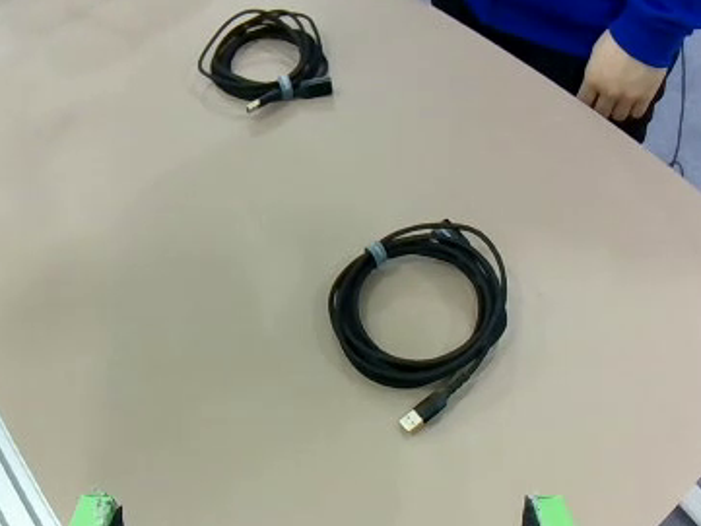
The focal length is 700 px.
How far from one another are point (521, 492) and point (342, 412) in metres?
0.14

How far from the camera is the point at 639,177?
2.012 feet

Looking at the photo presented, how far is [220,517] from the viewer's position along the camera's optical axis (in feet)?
1.44

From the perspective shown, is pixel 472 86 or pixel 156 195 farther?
pixel 472 86

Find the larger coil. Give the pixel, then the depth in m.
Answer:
(342, 311), 0.512 m

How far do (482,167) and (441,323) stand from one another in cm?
16.8

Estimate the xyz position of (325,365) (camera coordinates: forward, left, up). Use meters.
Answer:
(0.506, 0.018, -0.075)

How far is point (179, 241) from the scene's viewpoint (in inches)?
22.69

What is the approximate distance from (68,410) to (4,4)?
634mm

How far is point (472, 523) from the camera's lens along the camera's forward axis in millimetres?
435

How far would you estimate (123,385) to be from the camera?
19.63 inches

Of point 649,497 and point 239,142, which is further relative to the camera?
point 239,142

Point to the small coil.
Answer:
[290,86]

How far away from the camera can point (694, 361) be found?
1.646 feet

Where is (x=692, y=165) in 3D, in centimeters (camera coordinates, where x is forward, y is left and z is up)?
(185.0, -98.6, 29.6)

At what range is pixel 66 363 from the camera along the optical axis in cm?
50.9

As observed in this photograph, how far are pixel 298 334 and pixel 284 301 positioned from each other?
1.25 inches

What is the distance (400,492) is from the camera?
0.45 metres
